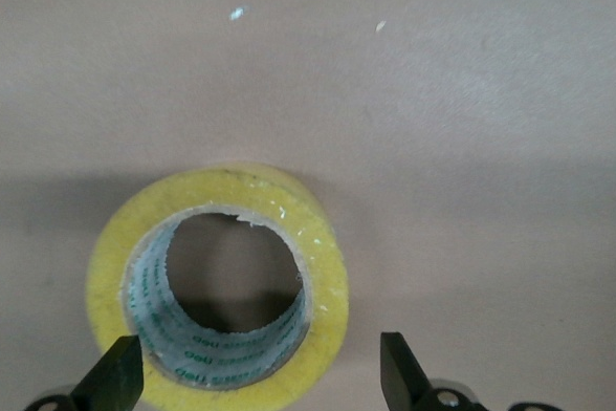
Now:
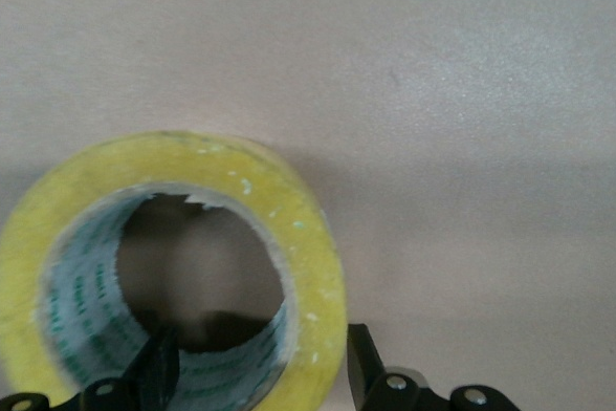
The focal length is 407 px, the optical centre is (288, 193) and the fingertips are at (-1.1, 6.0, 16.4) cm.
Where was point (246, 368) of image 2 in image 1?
[268, 344]
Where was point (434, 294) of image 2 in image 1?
[403, 282]
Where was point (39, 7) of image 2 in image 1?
[92, 64]
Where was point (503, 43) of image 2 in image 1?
[451, 87]
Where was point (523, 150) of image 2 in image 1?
[470, 169]
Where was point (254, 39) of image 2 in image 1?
[258, 87]
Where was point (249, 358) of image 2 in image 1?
[270, 337]
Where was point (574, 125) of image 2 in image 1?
[509, 149]
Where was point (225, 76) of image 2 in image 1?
[237, 115]
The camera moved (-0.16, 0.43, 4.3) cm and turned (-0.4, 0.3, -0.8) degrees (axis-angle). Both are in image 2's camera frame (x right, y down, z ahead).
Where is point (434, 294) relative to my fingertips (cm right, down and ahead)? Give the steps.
In image 1: (403, 282)
Lens distortion: small
Corrected for the turn = (403, 282) rotated by (0.4, -0.3, 0.8) degrees = (399, 280)
Parallax in x = 399 - 434 = -35 px
Pixels from centre = 399 - 288 = 111 px
Depth = (focal length × move right - pixels from centre × move ahead) / parallax = (407 × (-0.16) - 111 × 4.3) / (-35) = (-65.12 - 477.3) / (-35) = -542.42 / (-35) = 15.5 cm
Right of the camera = (x - centre x) × depth / focal length = (434 - 288) × 15.5 / 407 = 5.6 cm
Down from the camera = (y - centre y) × depth / focal length = (294 - 193) × 15.5 / 407 = 3.8 cm
From the fingertips = (right, down, depth) - fingertips = (5.6, 3.8, 15.5) - (-1.1, 6.0, 16.4) = (6.7, -2.2, -0.9) cm
Would the fingertips close on that exact spot? no
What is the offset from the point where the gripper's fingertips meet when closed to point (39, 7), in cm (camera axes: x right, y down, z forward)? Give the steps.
In image 1: (92, 64)
Lens distortion: small
Corrected for the turn = (92, 64) rotated by (0.4, -0.3, 0.8) degrees = (91, 58)
Parallax in x = 91 - 39 = 52 px
Pixels from centre = 91 - 288 = -197 px
Depth = (focal length × move right - pixels from centre × move ahead) / parallax = (407 × (-0.16) - (-197) × 4.3) / 52 = (-65.12 - (-847.1)) / 52 = 781.98 / 52 = 15.0 cm
Right of the camera = (x - centre x) × depth / focal length = (39 - 288) × 15.0 / 407 = -9.2 cm
Down from the camera = (y - centre y) × depth / focal length = (7 - 193) × 15.0 / 407 = -6.9 cm
From the fingertips = (right, down, depth) - fingertips = (-9.2, -6.9, 15.0) - (-1.1, 6.0, 16.4) = (-8.1, -12.9, -1.4) cm
Would the fingertips close on that exact spot? no
